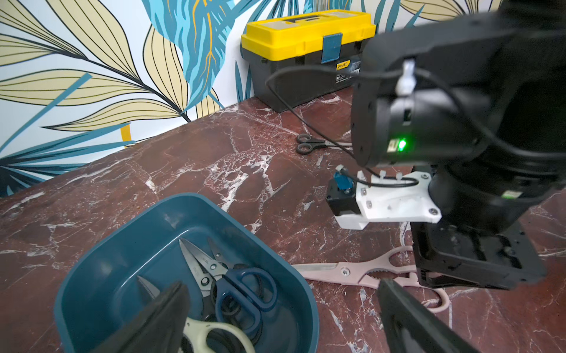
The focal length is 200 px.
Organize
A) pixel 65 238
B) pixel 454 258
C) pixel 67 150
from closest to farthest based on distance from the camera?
pixel 454 258
pixel 65 238
pixel 67 150

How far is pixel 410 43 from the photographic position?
93mm

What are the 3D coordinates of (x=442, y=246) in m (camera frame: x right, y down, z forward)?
(0.119, 0.050, 0.148)

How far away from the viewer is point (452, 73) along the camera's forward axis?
0.094 meters

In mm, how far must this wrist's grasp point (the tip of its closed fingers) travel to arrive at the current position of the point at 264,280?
168

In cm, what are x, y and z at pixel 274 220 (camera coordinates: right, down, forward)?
(-1.2, 6.8, 31.9)

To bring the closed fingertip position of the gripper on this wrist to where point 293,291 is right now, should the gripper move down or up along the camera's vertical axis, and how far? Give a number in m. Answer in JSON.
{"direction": "down", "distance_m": 0.070}

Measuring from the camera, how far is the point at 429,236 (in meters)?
0.154

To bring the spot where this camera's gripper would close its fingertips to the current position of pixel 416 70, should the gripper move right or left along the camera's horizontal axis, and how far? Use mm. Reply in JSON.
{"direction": "right", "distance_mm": 63}

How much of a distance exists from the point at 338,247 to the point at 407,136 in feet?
0.706

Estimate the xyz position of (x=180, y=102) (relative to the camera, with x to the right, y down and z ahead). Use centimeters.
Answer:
(-27.5, -18.3, 53.4)

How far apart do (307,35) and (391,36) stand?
43.8cm

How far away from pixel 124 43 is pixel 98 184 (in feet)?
0.910

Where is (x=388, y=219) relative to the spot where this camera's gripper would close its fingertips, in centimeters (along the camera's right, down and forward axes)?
(9.2, -1.4, 7.7)

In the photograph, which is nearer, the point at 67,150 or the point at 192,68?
the point at 67,150

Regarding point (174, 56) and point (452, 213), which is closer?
point (452, 213)

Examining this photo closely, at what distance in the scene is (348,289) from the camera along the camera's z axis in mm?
248

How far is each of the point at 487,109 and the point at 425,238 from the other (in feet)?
0.362

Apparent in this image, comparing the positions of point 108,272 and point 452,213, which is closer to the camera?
point 452,213

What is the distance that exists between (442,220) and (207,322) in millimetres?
232

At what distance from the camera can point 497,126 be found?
0.100m

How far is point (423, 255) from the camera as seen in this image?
0.163 metres

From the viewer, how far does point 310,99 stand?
1.954ft

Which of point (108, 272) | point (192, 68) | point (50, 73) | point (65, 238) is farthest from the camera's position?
point (192, 68)

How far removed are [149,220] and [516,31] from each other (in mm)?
347

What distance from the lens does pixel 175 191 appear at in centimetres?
36.9

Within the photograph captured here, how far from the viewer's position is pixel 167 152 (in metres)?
0.449
